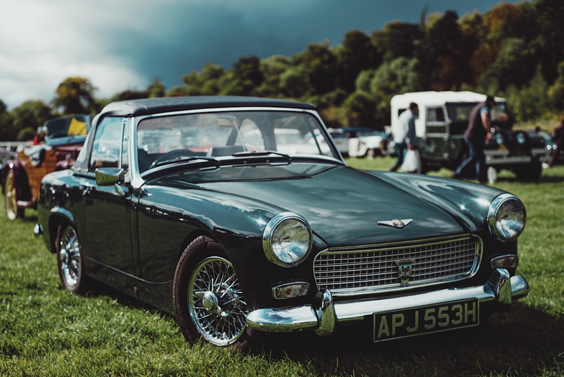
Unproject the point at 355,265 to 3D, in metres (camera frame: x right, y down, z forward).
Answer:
(0.36, 0.37, 3.11)

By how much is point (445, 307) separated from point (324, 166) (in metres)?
1.52

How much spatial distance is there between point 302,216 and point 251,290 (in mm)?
420

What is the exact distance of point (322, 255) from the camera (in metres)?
3.04

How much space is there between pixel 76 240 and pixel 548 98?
47079 mm

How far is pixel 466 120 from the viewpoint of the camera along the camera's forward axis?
15000 mm

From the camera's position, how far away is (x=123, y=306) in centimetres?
445

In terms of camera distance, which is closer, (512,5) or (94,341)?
(94,341)

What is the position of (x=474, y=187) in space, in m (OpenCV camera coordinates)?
(1.17, -0.01, 3.90)

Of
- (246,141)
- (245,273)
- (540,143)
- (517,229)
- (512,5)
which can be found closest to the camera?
(245,273)

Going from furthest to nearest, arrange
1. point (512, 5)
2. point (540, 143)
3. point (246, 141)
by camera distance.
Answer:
point (512, 5)
point (540, 143)
point (246, 141)

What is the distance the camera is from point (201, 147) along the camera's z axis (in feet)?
14.1

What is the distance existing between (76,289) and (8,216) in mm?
5661

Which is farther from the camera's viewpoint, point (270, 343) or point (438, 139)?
point (438, 139)

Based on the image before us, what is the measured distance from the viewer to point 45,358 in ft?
11.2

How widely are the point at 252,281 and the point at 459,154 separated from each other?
12154 millimetres

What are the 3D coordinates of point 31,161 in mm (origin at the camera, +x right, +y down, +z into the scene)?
(-3541, -378, 9039)

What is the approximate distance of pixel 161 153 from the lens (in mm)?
4180

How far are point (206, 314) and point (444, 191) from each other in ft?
5.38

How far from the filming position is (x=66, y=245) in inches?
199

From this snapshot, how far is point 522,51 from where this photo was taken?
59.7m

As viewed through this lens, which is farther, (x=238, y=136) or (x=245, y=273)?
(x=238, y=136)

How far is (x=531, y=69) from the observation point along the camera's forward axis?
193 feet
